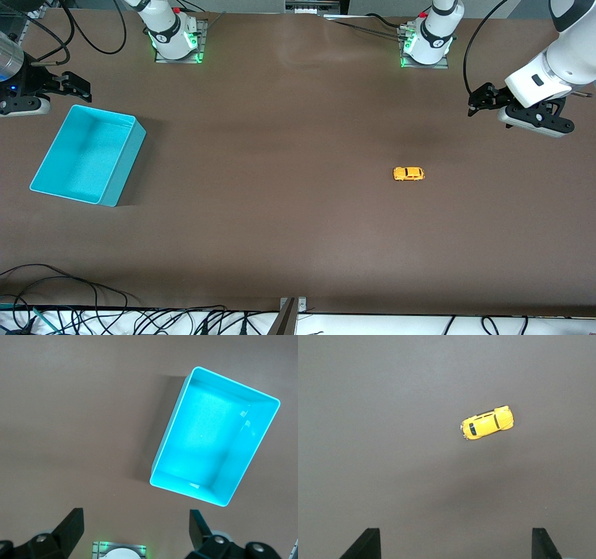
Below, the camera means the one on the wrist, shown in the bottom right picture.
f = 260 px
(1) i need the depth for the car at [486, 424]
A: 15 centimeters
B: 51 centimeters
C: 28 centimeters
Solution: B
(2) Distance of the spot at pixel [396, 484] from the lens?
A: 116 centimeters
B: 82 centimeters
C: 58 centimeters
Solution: C
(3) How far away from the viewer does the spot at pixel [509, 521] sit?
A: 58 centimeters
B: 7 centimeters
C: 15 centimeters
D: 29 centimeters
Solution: A
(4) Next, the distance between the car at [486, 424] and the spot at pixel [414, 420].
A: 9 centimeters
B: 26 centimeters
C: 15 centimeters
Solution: C
